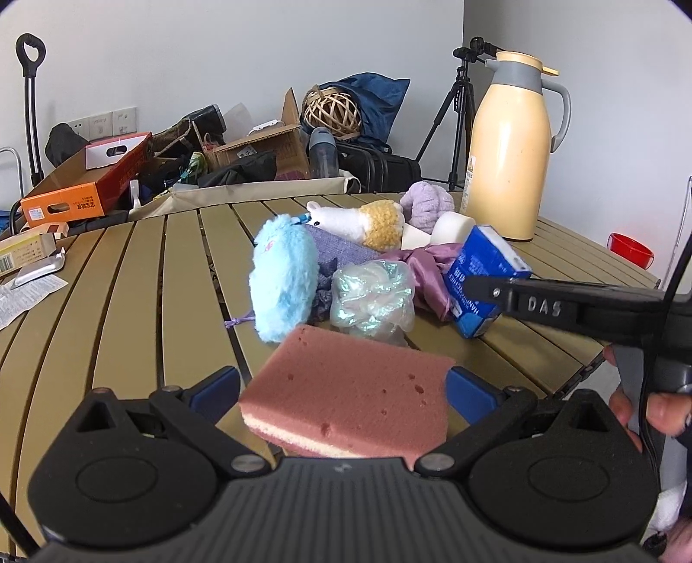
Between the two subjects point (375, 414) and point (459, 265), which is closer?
point (375, 414)

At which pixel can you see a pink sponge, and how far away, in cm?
(346, 385), 14.0 cm

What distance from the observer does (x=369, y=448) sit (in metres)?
0.115

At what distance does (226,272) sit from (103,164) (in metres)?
0.722

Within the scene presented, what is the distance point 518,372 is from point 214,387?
20.9 centimetres

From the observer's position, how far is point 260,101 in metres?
0.959

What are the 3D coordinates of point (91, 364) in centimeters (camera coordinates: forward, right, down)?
(19.1, -19.7, 5.8)

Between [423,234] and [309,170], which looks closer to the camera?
[423,234]

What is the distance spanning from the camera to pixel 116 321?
239 mm

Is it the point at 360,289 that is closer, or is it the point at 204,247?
the point at 360,289

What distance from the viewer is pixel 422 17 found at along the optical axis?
3.392ft

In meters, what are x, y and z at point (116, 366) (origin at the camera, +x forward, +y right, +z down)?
(0.193, -0.170, 0.057)

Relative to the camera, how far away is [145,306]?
0.864 ft

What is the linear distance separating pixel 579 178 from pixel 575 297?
2.387 m

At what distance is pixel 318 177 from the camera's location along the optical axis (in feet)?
2.410

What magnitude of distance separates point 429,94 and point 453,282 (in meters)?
1.335

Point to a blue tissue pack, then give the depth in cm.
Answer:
(483, 254), 21.6 cm

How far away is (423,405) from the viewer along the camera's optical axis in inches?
5.08

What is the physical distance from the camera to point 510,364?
22.1 centimetres
